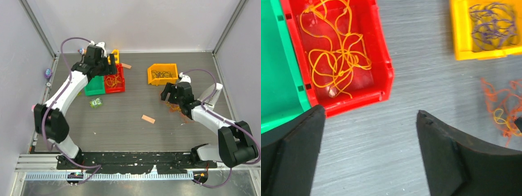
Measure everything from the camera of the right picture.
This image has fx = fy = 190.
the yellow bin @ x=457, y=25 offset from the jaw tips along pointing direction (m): 0.232
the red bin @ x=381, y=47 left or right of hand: right
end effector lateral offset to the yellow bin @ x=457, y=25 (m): right: 0.157
